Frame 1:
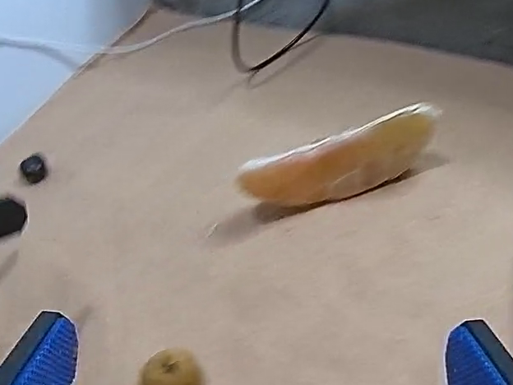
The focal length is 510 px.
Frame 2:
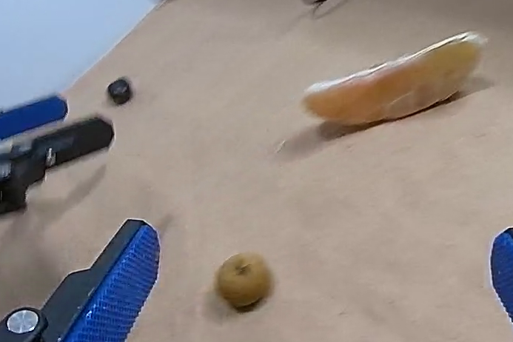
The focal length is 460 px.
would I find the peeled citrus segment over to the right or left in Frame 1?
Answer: Right.
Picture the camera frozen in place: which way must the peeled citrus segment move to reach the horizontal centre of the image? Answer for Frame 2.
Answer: Left.
